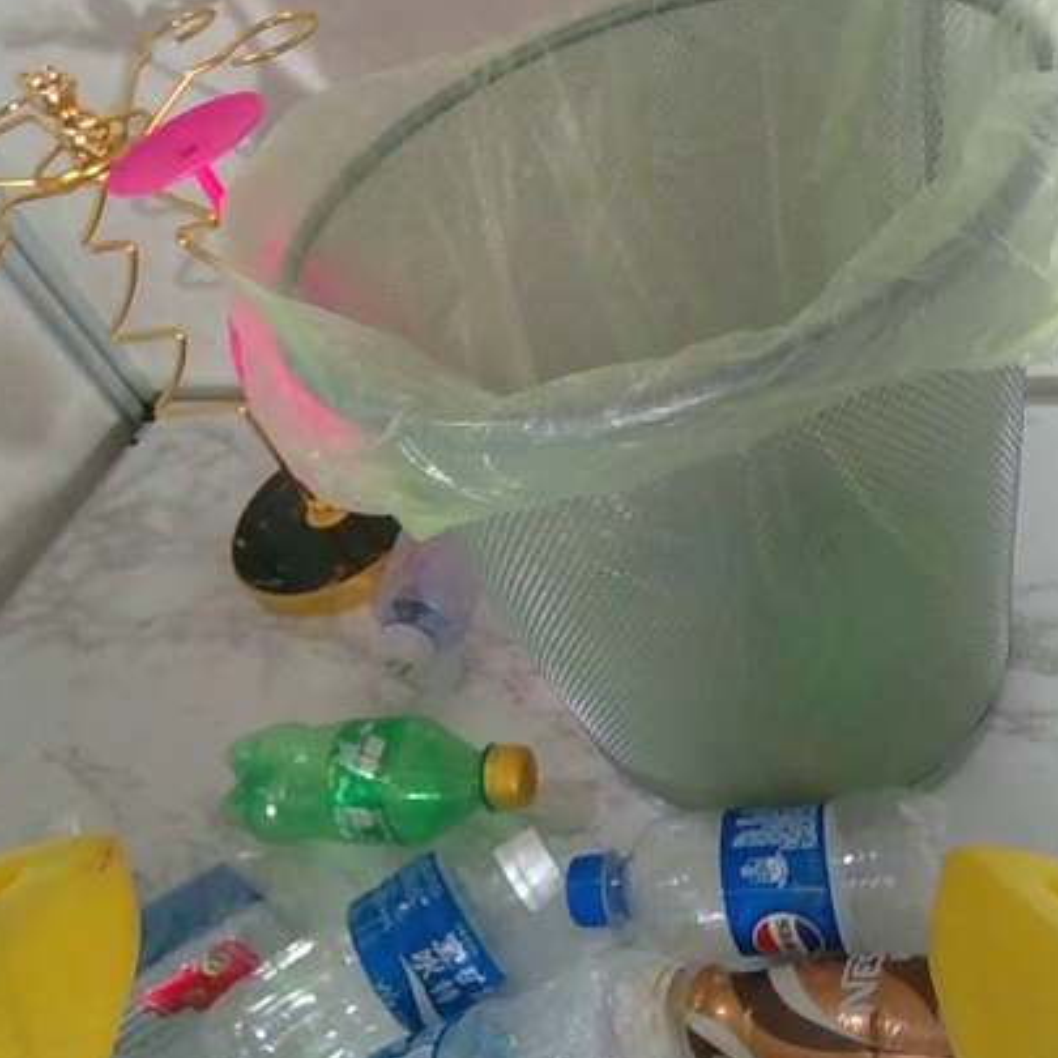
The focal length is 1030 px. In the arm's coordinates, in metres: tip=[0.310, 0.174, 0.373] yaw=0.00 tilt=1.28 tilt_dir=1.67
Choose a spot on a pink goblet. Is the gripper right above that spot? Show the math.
Pink goblet: at (189, 134)
Where the gripper would land: below the picture
Offset right in the picture ≈ -0.168 m
Offset up in the picture ≈ 0.381 m
Picture right, in the arm's axes = (cos(yaw), sin(yaw)) = (cos(0.00), sin(0.00)) = (1.000, 0.000)
Picture up, in the arm's axes = (-sin(yaw), cos(yaw)) = (0.000, 1.000)
Move = offset right · picture right + offset up · picture up = -0.168 · (1.000, 0.000) + 0.381 · (0.000, 1.000) = (-0.168, 0.381) m
New position = tip + move = (0.310, 0.174) + (-0.168, 0.381) = (0.142, 0.555) m
Length of the move = √((-0.168)² + 0.381²) = 0.416 m
Lined up (within 0.02 m)? 0.416 ≥ 0.02, so no
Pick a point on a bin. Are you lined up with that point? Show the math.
Bin: at (737, 570)
Where the gripper would land: below the picture
Offset right in the picture ≈ 0.013 m
Offset up in the picture ≈ 0.171 m
Picture right, in the arm's axes = (cos(yaw), sin(yaw)) = (cos(0.00), sin(0.00)) = (1.000, 0.000)
Picture up, in the arm's axes = (-sin(yaw), cos(yaw)) = (0.000, 1.000)
Move = offset right · picture right + offset up · picture up = 0.013 · (1.000, 0.000) + 0.171 · (0.000, 1.000) = (0.013, 0.171) m
New position = tip + move = (0.310, 0.174) + (0.013, 0.171) = (0.323, 0.345) m
Length of the move = √(0.013² + 0.171²) = 0.171 m
Lined up (within 0.02 m)? 0.171 ≥ 0.02, so no
